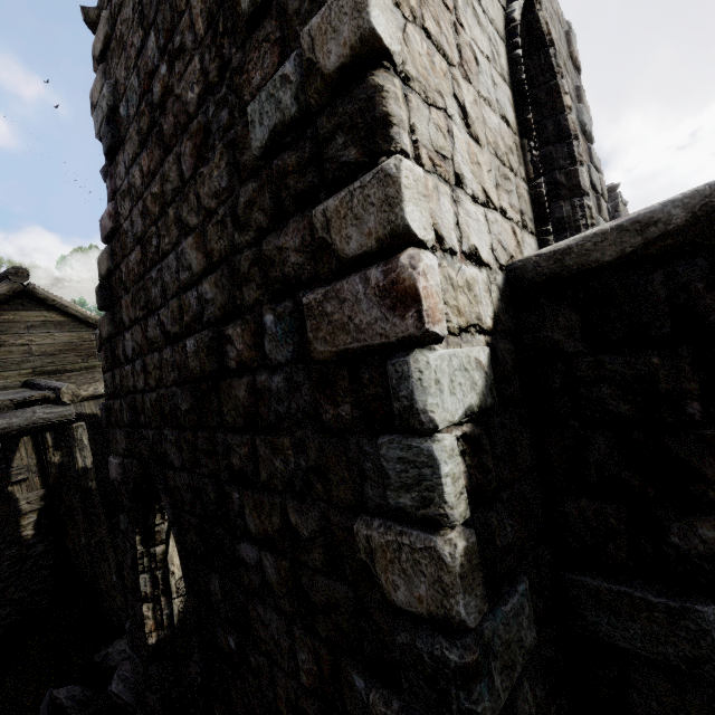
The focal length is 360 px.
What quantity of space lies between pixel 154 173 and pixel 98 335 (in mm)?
3137

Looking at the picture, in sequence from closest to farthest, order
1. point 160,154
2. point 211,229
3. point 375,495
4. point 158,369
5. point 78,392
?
point 375,495, point 211,229, point 160,154, point 158,369, point 78,392

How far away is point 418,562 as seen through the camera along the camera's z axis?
153 centimetres

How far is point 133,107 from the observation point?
3811mm

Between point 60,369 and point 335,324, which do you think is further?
point 60,369

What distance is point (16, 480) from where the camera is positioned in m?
8.75

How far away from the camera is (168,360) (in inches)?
141

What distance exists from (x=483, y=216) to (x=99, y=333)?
217 inches

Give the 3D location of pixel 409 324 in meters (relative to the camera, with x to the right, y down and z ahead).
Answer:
(0.22, -0.14, 1.49)

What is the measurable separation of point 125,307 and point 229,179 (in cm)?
290

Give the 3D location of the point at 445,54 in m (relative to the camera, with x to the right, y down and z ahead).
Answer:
(0.52, -1.78, 2.10)

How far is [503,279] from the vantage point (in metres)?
2.27

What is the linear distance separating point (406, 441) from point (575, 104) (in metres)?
6.24

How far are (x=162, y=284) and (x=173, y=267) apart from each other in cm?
34

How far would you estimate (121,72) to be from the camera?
4.02 m

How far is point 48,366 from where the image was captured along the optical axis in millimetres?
9703

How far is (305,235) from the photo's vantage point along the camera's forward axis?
1.99 meters

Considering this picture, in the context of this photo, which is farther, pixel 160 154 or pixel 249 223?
pixel 160 154

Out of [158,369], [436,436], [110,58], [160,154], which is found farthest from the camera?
[110,58]

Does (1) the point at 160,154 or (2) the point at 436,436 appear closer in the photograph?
(2) the point at 436,436

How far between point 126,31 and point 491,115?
13.2 feet

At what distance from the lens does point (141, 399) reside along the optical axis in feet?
14.1

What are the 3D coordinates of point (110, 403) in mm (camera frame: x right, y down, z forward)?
(-3745, 702, 5410)
